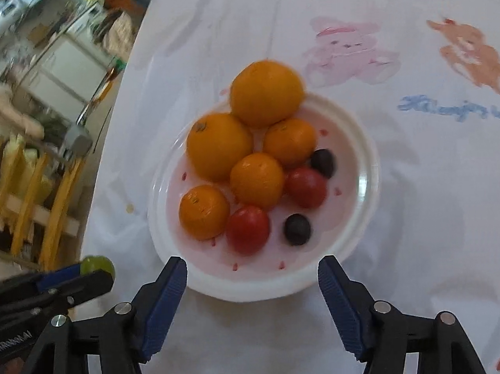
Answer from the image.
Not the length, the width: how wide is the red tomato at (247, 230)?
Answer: around 4 cm
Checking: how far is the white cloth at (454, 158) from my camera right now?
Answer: around 14 cm
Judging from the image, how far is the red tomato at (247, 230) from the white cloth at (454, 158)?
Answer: around 17 cm
